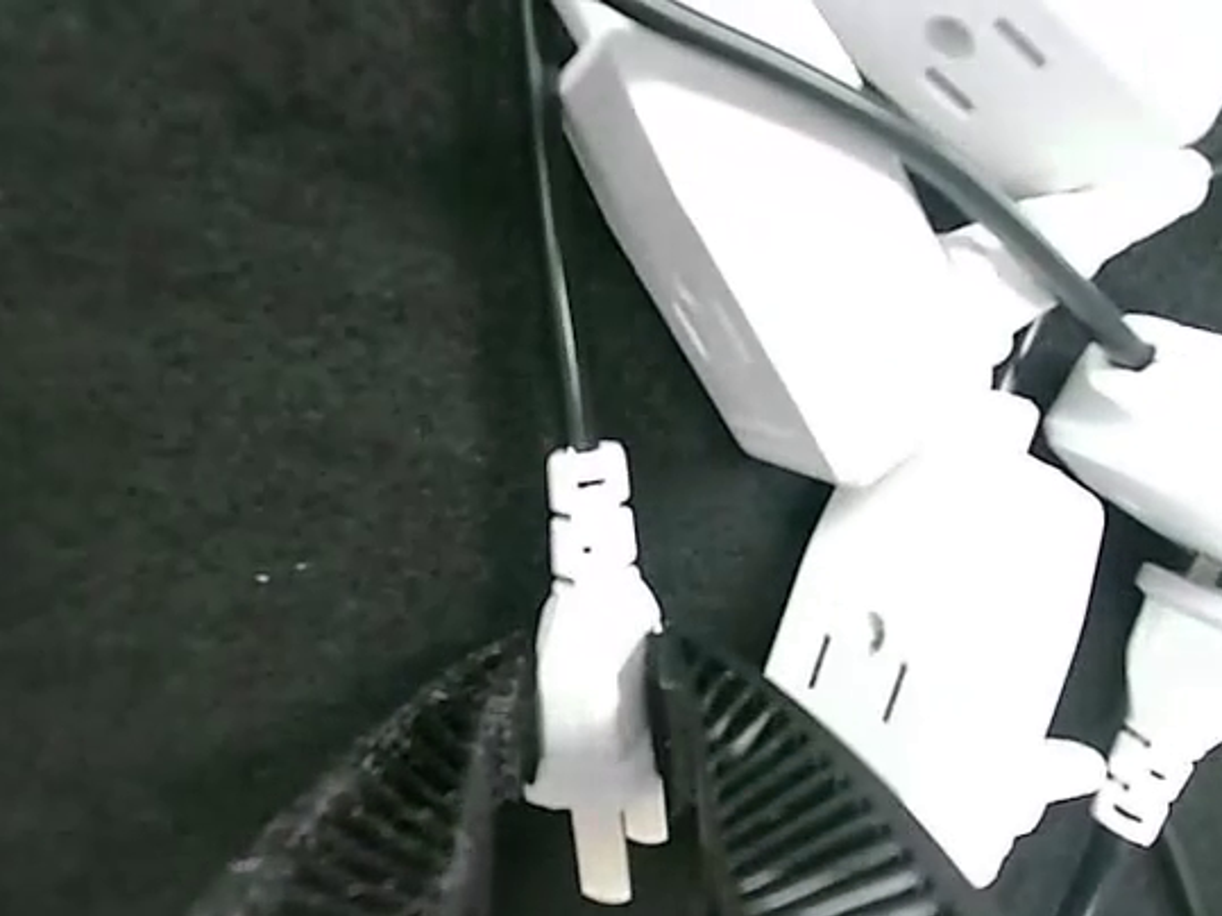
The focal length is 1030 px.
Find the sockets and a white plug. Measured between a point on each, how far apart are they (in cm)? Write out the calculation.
Sockets: at (921, 647), depth ≈ 11.5 cm
White plug: at (595, 599), depth ≈ 11.7 cm
Gap in the image plane ≈ 3.7 cm
Depth gap = 11.7 - 11.5 = 0.2 cm
Distance = √(gap in the image plane² + depth gap²) = √(3.7² + 0.2²) = 3.7 cm
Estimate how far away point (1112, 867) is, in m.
0.168
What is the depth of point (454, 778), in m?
0.102
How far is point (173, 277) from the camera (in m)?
0.105
